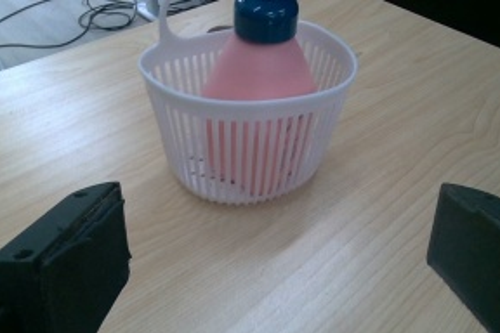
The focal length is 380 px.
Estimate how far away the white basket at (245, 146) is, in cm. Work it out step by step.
True size: about 12.2 cm
Edges: (150, 96), (335, 123)
Size in the image = sqrt((335 - 150)^2 + (123 - 96)^2) = 187 px
Depth = focal length * true size / size in the image = 380 * 12.2 / 187 = 24.8 cm
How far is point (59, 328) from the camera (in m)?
0.071
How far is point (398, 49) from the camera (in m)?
0.455
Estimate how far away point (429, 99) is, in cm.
38.8
